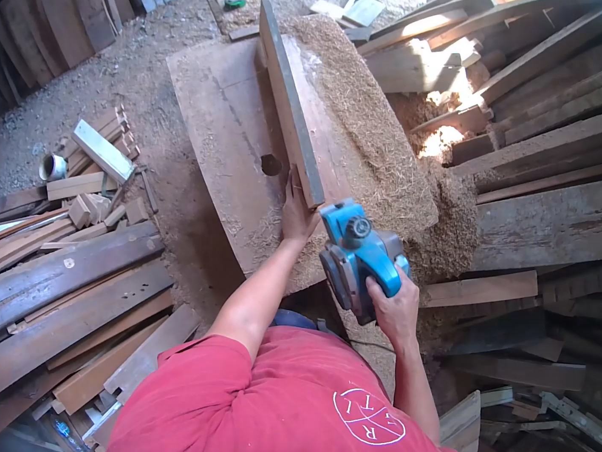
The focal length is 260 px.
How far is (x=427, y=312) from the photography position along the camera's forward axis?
1.166 metres

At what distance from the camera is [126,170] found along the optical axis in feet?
3.896

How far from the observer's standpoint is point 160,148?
4.346 feet

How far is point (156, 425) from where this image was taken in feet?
0.448

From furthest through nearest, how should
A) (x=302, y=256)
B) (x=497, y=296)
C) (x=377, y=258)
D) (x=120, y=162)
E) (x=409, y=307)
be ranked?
(x=120, y=162) > (x=497, y=296) > (x=302, y=256) > (x=377, y=258) > (x=409, y=307)

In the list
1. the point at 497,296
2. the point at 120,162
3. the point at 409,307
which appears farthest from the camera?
the point at 120,162

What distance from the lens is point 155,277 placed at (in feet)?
3.836

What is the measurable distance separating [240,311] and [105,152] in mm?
1392

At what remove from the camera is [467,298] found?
1008 millimetres

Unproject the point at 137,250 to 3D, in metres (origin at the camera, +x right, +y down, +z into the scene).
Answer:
(-0.799, 0.107, 1.100)

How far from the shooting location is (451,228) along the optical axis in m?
0.974

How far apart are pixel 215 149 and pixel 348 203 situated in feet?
1.373

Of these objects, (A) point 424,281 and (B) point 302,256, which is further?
(A) point 424,281

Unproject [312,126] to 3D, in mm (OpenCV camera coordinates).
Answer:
(34, -295, 741)

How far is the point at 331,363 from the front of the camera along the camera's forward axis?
342 mm

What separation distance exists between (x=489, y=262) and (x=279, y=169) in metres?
0.921

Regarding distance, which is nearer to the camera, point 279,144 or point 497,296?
point 279,144

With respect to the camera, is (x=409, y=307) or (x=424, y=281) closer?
(x=409, y=307)

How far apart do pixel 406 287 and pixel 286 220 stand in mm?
327

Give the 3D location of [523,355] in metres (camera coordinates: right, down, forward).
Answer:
(1.262, 0.693, 0.930)

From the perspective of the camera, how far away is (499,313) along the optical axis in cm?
91.0

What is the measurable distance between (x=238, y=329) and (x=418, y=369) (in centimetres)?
30.8

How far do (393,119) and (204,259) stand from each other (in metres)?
1.152
